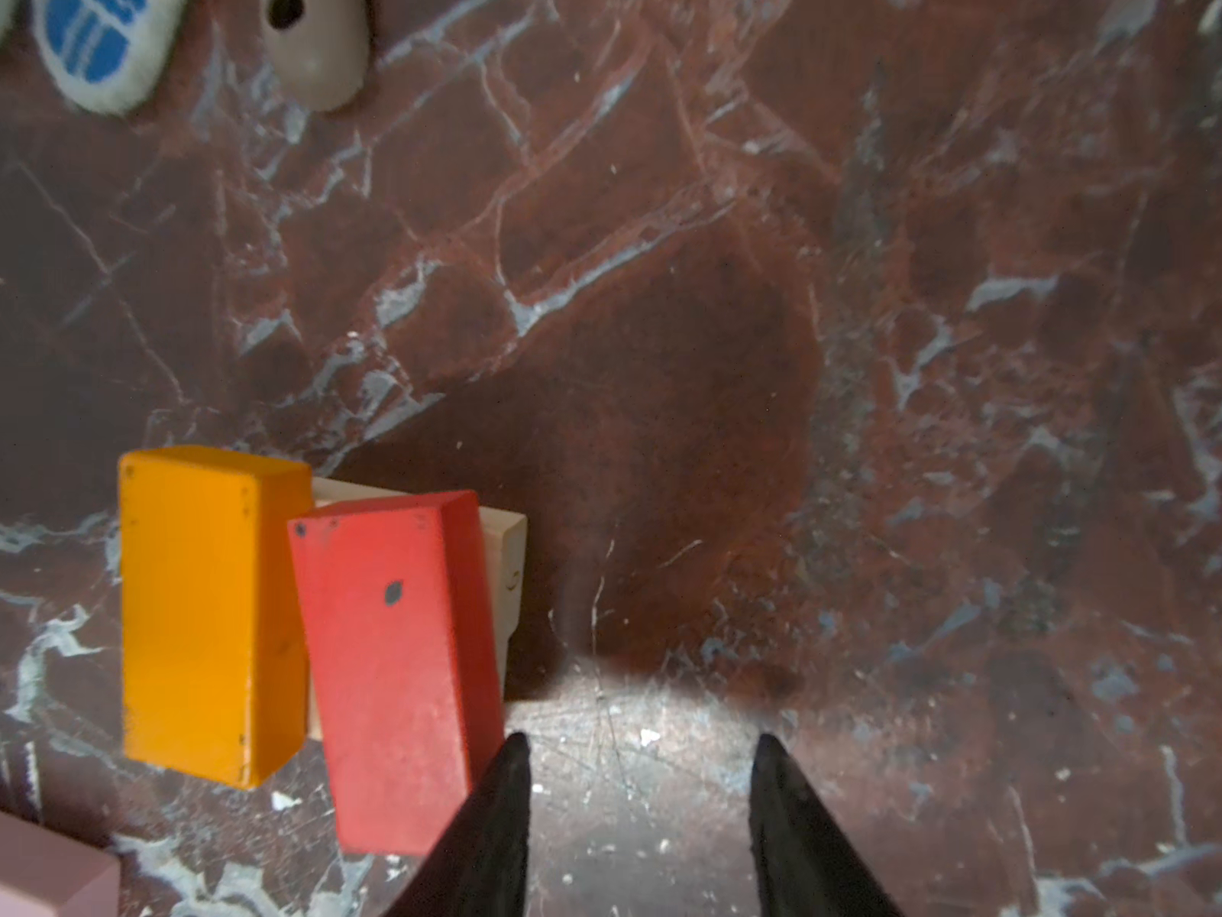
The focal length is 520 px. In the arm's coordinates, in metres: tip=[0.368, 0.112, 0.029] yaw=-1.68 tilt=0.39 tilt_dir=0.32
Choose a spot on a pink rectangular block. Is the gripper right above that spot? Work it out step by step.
Pink rectangular block: at (45, 870)
Spot straight below the gripper: (646, 693)
Offset right in the picture ~ -0.160 m
Offset up in the picture ~ -0.057 m
Picture right, in the arm's axes = (cos(yaw), sin(yaw)) = (cos(-1.68), sin(-1.68)) = (-0.109, -0.994)
Picture up, in the arm's axes = (-sin(yaw), cos(yaw)) = (0.994, -0.109)
Move = offset right * picture right + offset up * picture up = -0.160 * (-0.109, -0.994) + (-0.057) * (0.994, -0.109) = (-0.039, 0.165) m
Target = tip + move = (0.368, 0.112) + (-0.039, 0.165) = (0.329, 0.277) m
Length of the move = sqrt((-0.039)**2 + 0.165**2) = 0.170 m
Lined up (within 0.02 m)? 0.170 >= 0.02, so no
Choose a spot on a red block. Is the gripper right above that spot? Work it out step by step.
Red block: at (386, 558)
Spot straight below the gripper: (646, 693)
Offset right in the picture ~ -0.039 m
Offset up in the picture ~ 0.035 m
Picture right, in the arm's axes = (cos(yaw), sin(yaw)) = (cos(-1.68), sin(-1.68)) = (-0.109, -0.994)
Picture up, in the arm's axes = (-sin(yaw), cos(yaw)) = (0.994, -0.109)
Move = offset right * picture right + offset up * picture up = -0.039 * (-0.109, -0.994) + 0.035 * (0.994, -0.109) = (0.039, 0.035) m
Target = tip + move = (0.368, 0.112) + (0.039, 0.035) = (0.407, 0.147) m
Length of the move = sqrt(0.039**2 + 0.035**2) = 0.052 m
Lined up (within 0.02 m)? 0.052 >= 0.02, so no
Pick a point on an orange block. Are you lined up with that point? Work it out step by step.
Orange block: at (208, 504)
Spot straight below the gripper: (646, 693)
Offset right in the picture ~ -0.074 m
Offset up in the picture ~ 0.043 m
Picture right, in the arm's axes = (cos(yaw), sin(yaw)) = (cos(-1.68), sin(-1.68)) = (-0.109, -0.994)
Picture up, in the arm's axes = (-sin(yaw), cos(yaw)) = (0.994, -0.109)
Move = offset right * picture right + offset up * picture up = -0.074 * (-0.109, -0.994) + 0.043 * (0.994, -0.109) = (0.051, 0.069) m
Target = tip + move = (0.368, 0.112) + (0.051, 0.069) = (0.419, 0.181) m
Length of the move = sqrt(0.051**2 + 0.069**2) = 0.086 m
Lined up (within 0.02 m)? 0.086 >= 0.02, so no
